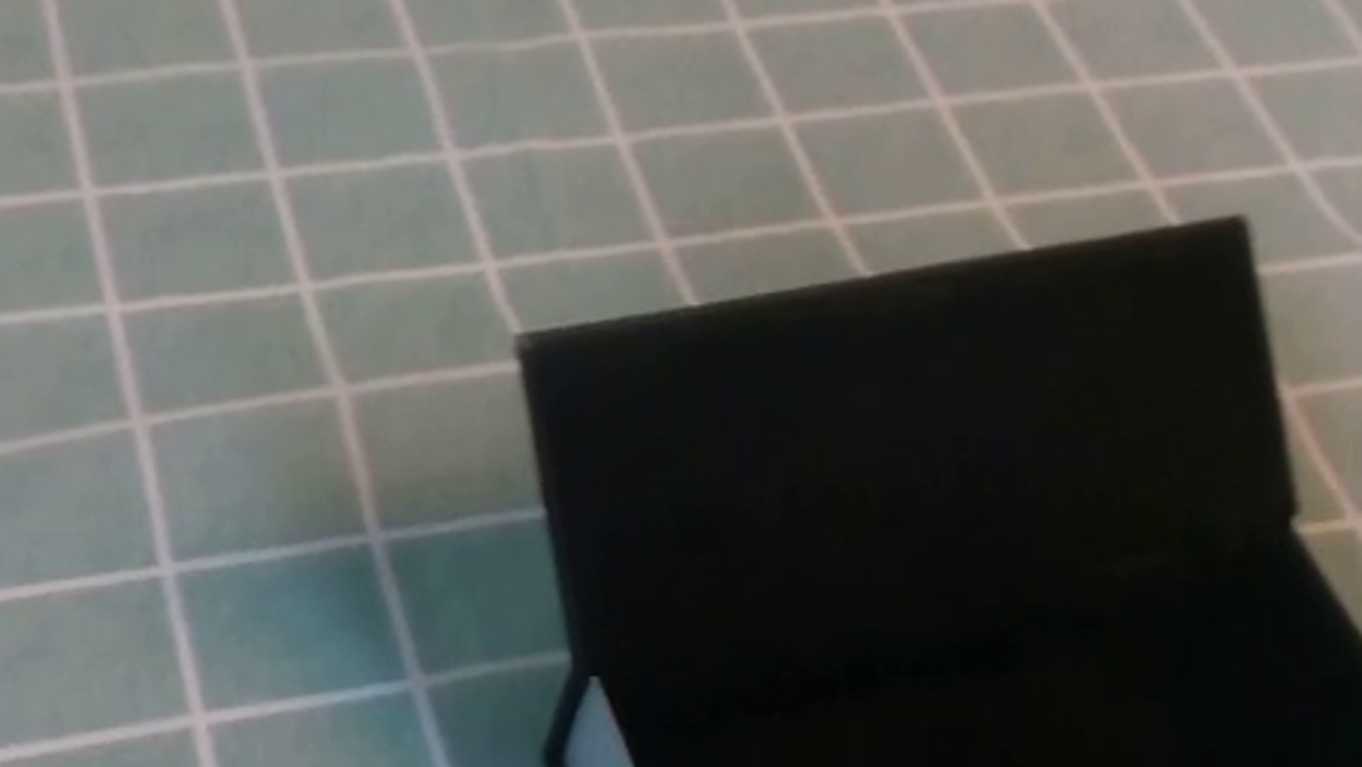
Judging by the image, how wide do you think the lid at (810, 484) is in centimeters? Number only. 7.5
Let me know the length of the lid at (810, 484). (in centimeters) Number only. 16.0
Please tell me the depth of the lid at (810, 484) as seen from the camera. (in centimeters) Number only. 36.6
